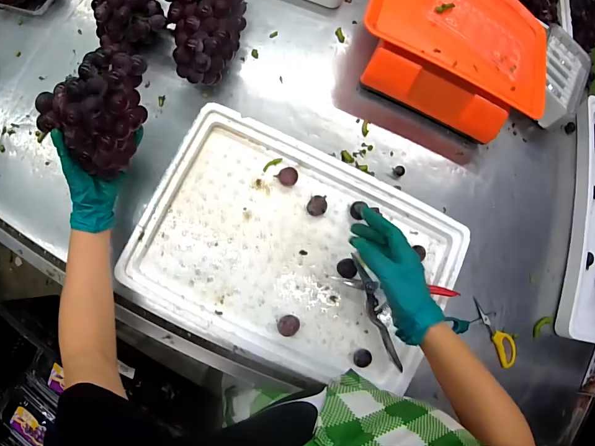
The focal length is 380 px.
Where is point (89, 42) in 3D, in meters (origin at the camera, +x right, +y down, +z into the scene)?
(-0.357, -0.310, 0.535)

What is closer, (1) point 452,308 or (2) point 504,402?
(2) point 504,402

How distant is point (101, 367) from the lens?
312 mm

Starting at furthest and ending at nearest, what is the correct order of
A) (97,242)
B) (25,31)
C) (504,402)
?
(25,31) → (97,242) → (504,402)

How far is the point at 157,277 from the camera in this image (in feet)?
1.607

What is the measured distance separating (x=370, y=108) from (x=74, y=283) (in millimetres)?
486

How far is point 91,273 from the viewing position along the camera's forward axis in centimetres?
38.5

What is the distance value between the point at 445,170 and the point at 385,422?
0.433 meters

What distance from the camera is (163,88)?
1.772 ft

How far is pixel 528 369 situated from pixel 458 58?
54.3cm

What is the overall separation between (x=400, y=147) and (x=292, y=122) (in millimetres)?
172

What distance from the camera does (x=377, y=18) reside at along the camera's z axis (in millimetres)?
466

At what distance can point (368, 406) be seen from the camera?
267 millimetres

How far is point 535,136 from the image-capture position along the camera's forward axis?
0.626m

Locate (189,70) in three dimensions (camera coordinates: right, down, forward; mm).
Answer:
(-143, -203, 463)

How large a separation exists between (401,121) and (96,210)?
1.519ft

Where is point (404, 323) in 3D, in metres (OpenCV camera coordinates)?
(0.106, 0.099, 0.356)

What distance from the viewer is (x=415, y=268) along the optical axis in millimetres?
387

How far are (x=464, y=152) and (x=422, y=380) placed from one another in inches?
14.40

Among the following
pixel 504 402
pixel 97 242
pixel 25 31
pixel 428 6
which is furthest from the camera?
pixel 25 31

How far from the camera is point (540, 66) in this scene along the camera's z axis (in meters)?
0.494

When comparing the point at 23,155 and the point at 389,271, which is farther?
the point at 23,155

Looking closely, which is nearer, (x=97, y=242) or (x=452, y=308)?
(x=97, y=242)
